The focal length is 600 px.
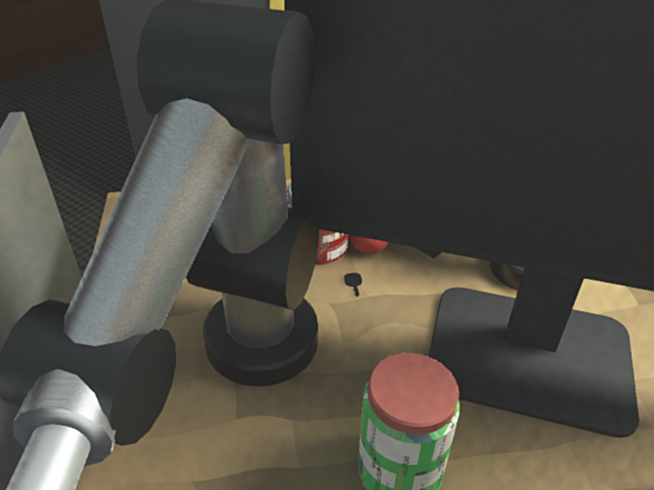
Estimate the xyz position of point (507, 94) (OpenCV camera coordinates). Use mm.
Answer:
(152, -127, 513)

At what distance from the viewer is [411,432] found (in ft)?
1.586

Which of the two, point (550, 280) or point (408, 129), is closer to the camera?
point (408, 129)

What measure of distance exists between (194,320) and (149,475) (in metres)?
0.207

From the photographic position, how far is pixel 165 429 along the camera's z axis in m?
0.623

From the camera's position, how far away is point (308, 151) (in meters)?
0.605

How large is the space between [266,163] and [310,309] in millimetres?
247

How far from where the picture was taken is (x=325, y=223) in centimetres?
65.8

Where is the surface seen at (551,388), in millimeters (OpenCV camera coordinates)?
(242, 155, 657)

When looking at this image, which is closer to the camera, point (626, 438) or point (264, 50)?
point (264, 50)

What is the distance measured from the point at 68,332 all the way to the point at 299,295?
228 mm

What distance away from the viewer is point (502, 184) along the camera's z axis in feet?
1.863

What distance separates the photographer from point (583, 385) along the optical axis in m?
0.661

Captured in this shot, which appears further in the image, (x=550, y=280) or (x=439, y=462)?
(x=550, y=280)

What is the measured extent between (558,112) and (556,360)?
306mm

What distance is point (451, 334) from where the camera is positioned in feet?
2.343

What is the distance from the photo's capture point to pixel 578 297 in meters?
0.777

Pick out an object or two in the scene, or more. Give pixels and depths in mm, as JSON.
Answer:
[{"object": "monitor", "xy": [533, 172], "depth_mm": 552}, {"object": "key", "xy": [353, 281], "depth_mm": 793}, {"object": "jar", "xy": [407, 423], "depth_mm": 479}]
